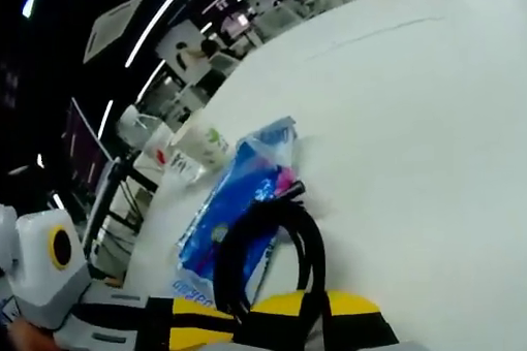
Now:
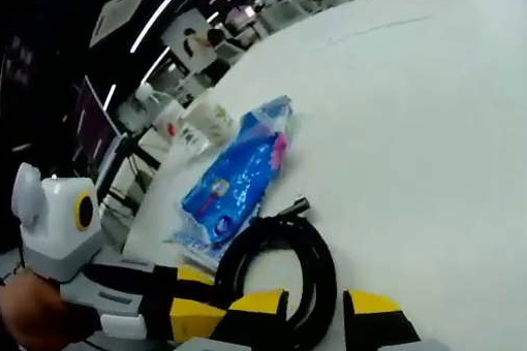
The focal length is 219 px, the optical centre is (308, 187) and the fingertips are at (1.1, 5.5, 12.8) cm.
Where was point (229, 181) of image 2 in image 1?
[228, 224]
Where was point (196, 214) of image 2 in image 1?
[195, 268]
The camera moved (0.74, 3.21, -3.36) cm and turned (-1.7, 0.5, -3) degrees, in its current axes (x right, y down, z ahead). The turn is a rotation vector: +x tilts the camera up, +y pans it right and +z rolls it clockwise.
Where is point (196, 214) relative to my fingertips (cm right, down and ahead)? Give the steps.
Same point in image 1: (195, 268)
Lens distortion: too large to triangulate
Depth ≈ 20.7 cm
Right of the camera ≈ -11.7 cm
Down from the camera ≈ 2.8 cm
From the fingertips = (right, down, depth) − fingertips = (-11.7, 2.8, 20.7) − (1.1, 5.5, 12.8) = (-12.8, -2.7, 7.9) cm
Would the fingertips close on that exact spot? no
